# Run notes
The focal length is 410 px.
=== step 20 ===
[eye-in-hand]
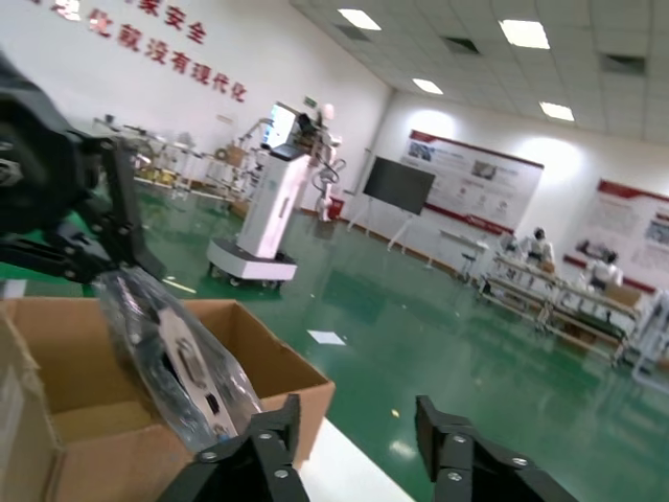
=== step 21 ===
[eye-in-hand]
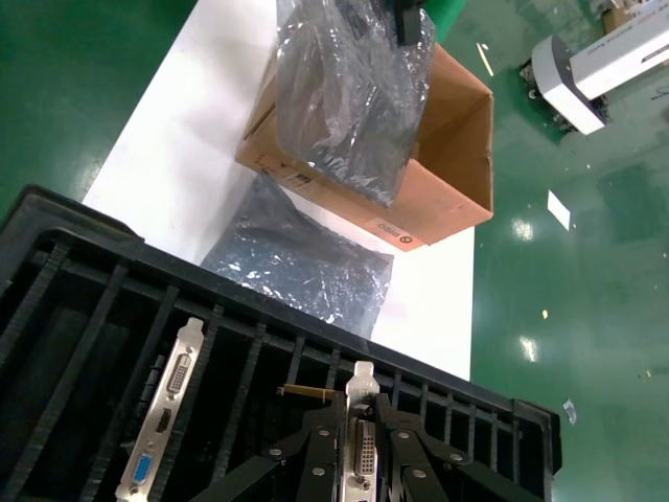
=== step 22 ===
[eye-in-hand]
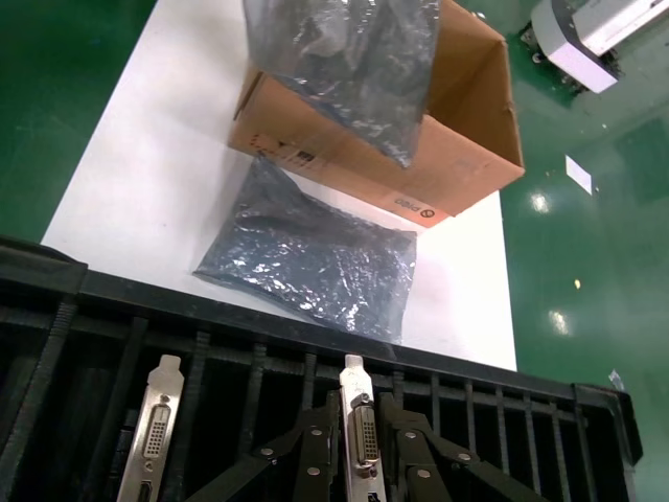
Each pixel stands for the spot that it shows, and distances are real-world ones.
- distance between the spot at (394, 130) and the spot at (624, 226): 3.07 m
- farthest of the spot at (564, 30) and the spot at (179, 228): the spot at (564, 30)
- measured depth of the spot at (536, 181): 2.31 m
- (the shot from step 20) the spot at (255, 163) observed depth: 6.88 m
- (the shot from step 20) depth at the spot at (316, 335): 3.02 m
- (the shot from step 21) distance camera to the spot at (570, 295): 2.49 m
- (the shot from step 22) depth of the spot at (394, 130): 0.27 m
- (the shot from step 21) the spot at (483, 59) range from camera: 2.78 m
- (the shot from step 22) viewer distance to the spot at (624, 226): 2.70 m
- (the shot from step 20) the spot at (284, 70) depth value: 7.35 m
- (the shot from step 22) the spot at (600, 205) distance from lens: 2.63 m
